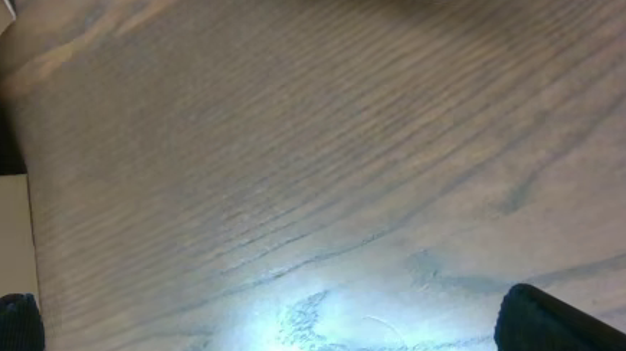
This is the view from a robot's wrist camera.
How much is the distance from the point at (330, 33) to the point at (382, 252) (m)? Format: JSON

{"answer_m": 0.116}

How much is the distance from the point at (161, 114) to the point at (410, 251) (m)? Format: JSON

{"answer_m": 0.155}

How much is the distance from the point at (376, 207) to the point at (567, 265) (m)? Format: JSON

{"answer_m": 0.093}

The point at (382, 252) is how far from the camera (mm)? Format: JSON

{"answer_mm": 249}

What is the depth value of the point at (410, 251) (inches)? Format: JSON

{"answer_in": 9.7}

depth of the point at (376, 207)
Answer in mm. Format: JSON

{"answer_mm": 247}

